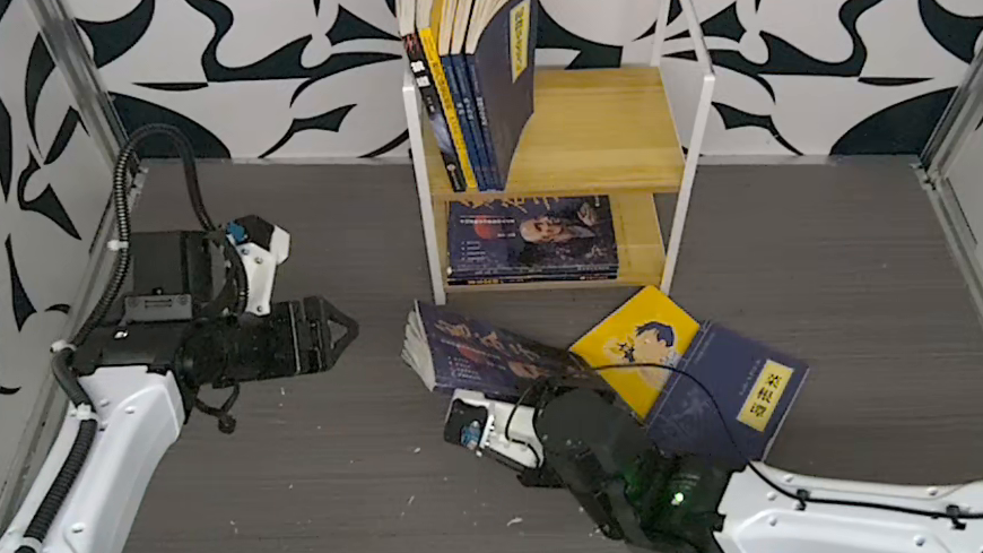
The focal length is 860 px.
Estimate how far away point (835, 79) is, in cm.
118.4
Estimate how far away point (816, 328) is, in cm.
105.7
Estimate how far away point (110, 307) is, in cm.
65.2
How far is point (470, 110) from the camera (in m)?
0.839
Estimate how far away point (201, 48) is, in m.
1.142
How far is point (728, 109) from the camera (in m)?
1.228
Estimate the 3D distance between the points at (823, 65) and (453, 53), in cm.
62.7
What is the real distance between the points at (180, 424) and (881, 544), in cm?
45.9
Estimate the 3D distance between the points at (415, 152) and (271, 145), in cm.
48.7
